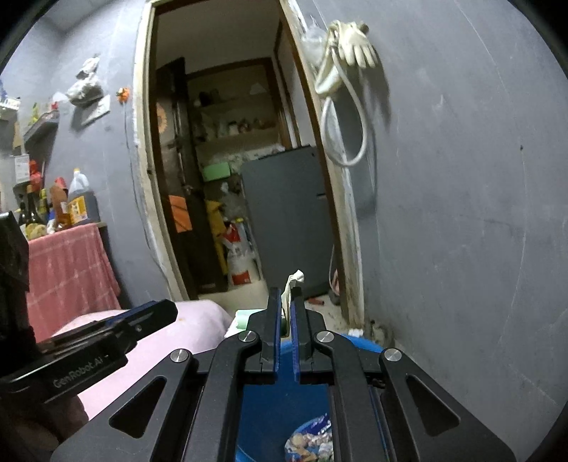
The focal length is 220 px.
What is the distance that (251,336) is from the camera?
7.9cm

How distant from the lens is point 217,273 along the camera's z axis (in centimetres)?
163.2

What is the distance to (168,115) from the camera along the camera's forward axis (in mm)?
1340

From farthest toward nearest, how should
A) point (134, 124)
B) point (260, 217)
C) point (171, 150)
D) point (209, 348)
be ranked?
1. point (171, 150)
2. point (260, 217)
3. point (134, 124)
4. point (209, 348)

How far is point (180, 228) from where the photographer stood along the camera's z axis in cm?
149.8

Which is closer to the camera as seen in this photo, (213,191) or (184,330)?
(184,330)

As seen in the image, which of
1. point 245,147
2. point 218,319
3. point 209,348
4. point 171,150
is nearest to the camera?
point 209,348

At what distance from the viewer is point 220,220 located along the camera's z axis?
168.3 cm

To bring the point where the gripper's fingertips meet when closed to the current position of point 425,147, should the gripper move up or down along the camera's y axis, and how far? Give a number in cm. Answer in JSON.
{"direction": "up", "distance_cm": 26.8}

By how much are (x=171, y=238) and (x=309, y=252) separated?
727mm

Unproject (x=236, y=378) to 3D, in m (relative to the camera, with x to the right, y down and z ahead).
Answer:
(-0.014, 0.044, 0.056)

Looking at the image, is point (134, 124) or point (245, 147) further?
point (245, 147)

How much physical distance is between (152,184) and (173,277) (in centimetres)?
36.5

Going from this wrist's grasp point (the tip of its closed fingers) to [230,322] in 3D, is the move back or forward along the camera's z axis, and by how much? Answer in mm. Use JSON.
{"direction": "forward", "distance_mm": 272}

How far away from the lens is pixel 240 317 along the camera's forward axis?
0.119 metres

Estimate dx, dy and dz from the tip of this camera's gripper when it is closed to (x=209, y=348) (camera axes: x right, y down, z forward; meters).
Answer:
(-0.111, 0.133, 0.157)

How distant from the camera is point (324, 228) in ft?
3.923

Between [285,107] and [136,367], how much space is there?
2.082 m

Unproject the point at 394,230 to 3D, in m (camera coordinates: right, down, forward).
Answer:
(0.396, -0.022, 0.694)

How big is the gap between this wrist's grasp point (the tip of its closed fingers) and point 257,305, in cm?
130.3

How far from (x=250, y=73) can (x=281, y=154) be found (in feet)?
4.662

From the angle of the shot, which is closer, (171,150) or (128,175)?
(128,175)

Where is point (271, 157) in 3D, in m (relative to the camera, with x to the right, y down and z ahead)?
(-0.056, -0.411, 1.079)

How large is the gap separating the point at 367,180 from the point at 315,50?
1.783 ft

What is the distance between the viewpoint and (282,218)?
114.5cm

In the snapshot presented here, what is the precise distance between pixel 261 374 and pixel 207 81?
2427 millimetres

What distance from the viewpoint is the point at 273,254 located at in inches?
46.12
